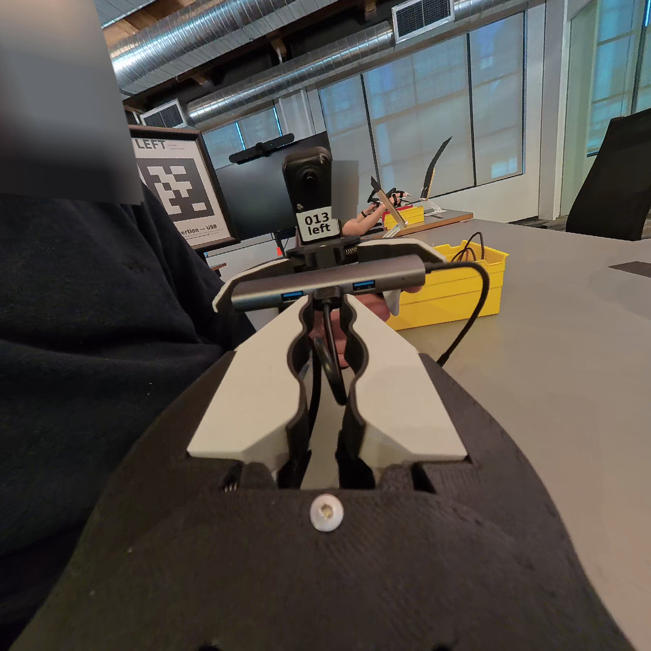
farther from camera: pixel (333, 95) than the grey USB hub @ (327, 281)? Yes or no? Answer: yes
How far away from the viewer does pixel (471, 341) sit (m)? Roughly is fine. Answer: 0.41 metres
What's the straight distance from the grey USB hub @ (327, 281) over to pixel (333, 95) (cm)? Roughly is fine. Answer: 554 centimetres
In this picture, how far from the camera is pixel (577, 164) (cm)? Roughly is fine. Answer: 399 centimetres
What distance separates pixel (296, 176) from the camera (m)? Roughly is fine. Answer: 0.24 metres
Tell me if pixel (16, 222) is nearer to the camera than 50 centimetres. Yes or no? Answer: yes
